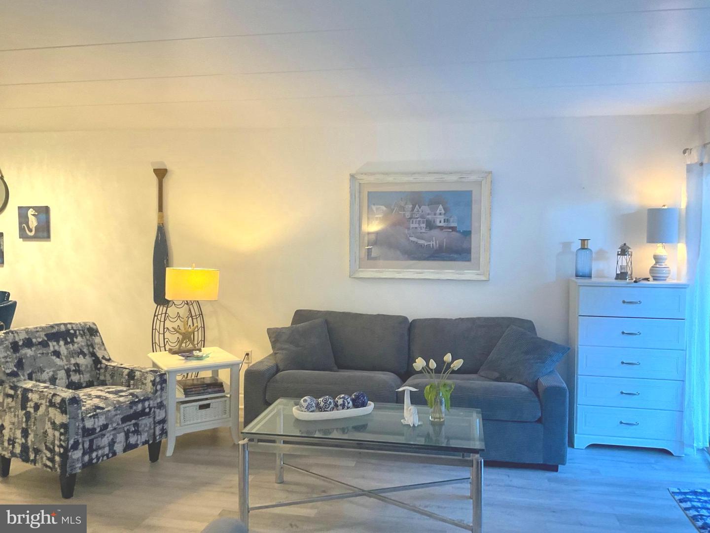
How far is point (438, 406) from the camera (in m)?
3.26
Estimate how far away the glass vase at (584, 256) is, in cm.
444.0
